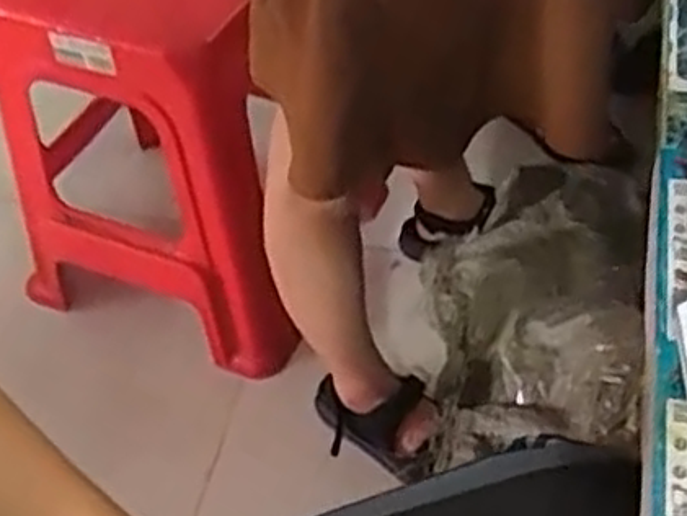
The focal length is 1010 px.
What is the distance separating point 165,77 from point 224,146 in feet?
0.38

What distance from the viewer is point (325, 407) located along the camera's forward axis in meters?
1.27

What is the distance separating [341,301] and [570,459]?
0.51 m

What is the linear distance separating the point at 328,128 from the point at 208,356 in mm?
635

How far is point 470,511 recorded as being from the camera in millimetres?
553

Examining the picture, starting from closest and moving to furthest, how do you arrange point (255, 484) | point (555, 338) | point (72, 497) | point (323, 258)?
point (72, 497) → point (323, 258) → point (555, 338) → point (255, 484)

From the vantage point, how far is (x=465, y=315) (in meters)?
1.24

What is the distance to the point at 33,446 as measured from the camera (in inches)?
17.10

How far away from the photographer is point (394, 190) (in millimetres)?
1403

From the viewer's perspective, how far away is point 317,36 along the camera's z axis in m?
0.74

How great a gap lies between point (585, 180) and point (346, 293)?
38.0 centimetres

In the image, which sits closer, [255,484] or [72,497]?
[72,497]

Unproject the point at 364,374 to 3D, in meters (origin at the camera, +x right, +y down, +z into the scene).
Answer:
(0.025, 0.132, 1.147)

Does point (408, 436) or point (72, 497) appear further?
point (408, 436)

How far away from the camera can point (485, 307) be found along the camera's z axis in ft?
3.98

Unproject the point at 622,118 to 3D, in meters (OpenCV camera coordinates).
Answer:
(0.448, -0.225, 1.591)

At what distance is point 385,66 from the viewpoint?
93.0 cm

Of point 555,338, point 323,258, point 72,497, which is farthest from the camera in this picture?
point 555,338

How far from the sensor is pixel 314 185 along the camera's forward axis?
2.671 ft

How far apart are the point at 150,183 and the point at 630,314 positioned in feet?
2.58

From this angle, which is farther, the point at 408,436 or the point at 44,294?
the point at 44,294

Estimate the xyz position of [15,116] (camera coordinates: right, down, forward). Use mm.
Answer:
(-367, -159, 1181)

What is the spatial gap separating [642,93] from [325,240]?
0.76 meters
